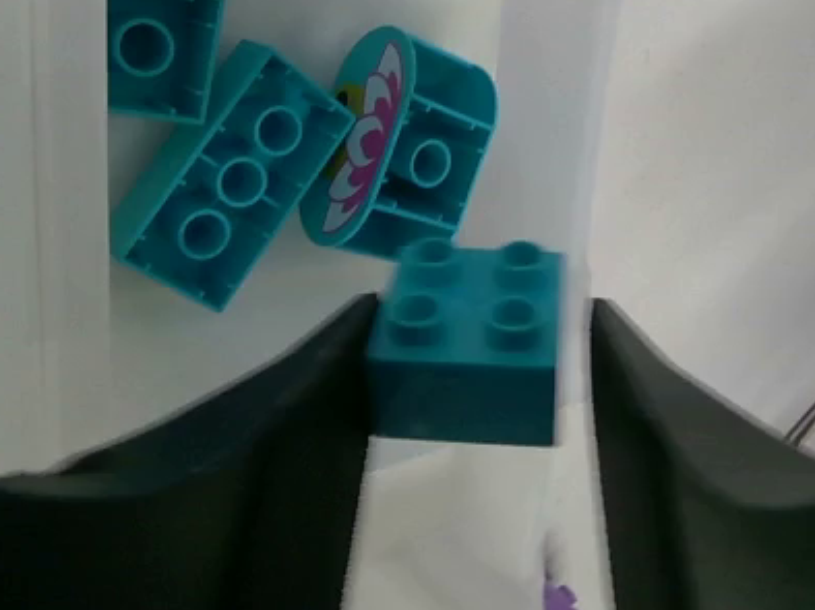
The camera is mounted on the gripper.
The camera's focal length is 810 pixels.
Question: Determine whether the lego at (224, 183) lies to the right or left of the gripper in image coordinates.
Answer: Left

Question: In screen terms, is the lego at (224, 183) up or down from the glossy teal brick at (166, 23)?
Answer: Down

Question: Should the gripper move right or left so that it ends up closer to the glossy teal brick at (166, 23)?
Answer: Left

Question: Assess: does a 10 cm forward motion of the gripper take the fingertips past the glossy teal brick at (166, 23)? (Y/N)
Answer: Y

